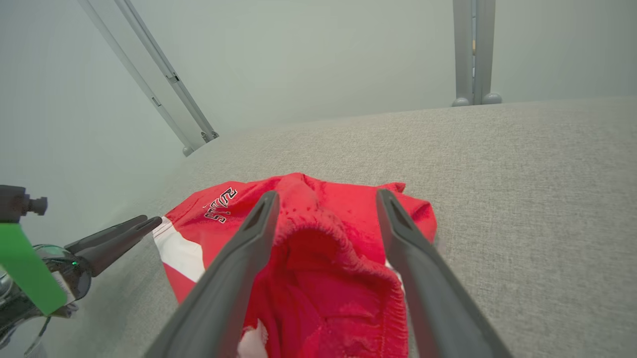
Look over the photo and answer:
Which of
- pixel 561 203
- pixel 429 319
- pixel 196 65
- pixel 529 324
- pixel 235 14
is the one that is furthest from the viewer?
pixel 196 65

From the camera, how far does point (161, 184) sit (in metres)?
0.481

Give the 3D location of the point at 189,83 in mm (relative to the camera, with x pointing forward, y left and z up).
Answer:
(971, 522, 383)

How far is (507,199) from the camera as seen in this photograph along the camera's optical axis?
0.190 m

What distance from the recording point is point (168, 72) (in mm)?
959

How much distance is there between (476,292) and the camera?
0.150m

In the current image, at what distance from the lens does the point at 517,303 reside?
139 millimetres

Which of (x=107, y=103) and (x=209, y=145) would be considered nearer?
(x=209, y=145)

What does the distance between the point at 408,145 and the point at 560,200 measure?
146mm

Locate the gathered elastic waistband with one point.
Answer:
(318, 233)

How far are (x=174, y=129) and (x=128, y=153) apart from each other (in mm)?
208

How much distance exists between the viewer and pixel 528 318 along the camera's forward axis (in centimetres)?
13.2

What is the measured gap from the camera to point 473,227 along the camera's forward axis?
181 millimetres

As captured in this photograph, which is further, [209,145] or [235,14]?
[235,14]

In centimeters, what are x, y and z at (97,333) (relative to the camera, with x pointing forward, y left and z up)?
(25.0, 24.0, -16.7)

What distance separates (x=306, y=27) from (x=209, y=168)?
455 millimetres

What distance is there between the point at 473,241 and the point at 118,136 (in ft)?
3.368

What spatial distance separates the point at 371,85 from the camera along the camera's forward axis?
0.669 metres
